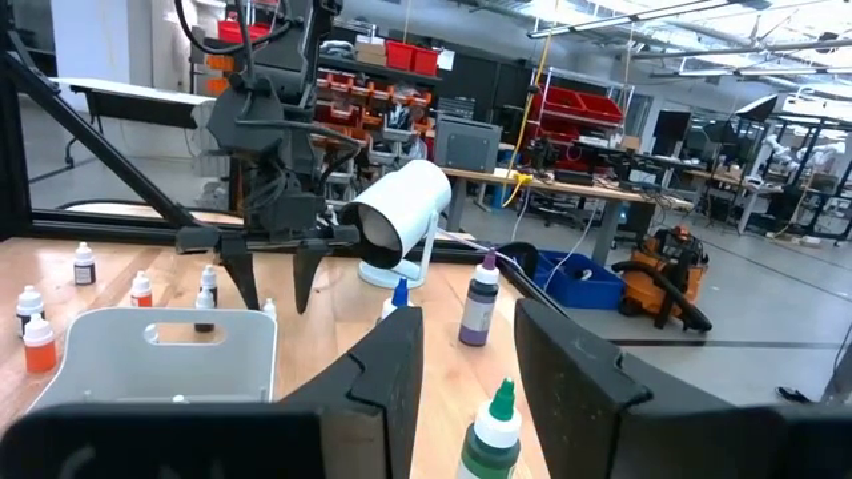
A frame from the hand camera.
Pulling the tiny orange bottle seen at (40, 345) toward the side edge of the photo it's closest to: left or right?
Left
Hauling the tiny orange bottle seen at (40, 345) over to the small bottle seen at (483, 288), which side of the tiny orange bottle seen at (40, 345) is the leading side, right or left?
Right
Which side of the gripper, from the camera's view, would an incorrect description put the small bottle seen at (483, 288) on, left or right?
Left
